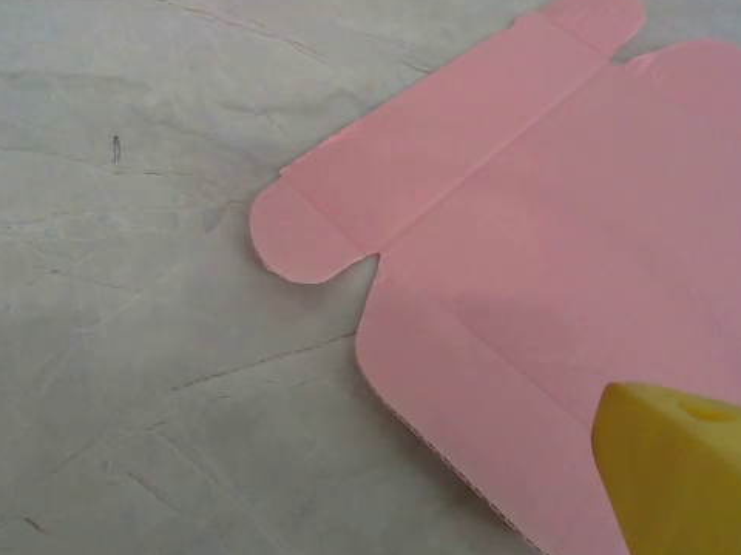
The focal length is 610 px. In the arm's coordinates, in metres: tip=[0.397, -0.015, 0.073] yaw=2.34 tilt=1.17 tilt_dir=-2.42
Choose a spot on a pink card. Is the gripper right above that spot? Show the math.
Pink card: at (571, 211)
Where the gripper would land: (261, 511)
Gap right in the image ≈ 0.099 m
Gap up in the image ≈ 0.088 m
Image right, in the arm's axes = (cos(yaw), sin(yaw)) = (cos(2.34), sin(2.34)) = (-0.696, 0.718)
Image up, in the arm's axes = (-sin(yaw), cos(yaw)) = (-0.718, -0.696)
Move = gap right × image right + gap up × image up = 0.099 × (-0.696, 0.718) + 0.088 × (-0.718, -0.696) = (-0.132, 0.010) m
Target = tip + move = (0.397, -0.015) + (-0.132, 0.010) = (0.265, -0.005) m
Distance to move = √((-0.132)² + 0.010²) = 0.132 m
Lined up (within 0.02 m)? 0.132 ≥ 0.02, so no
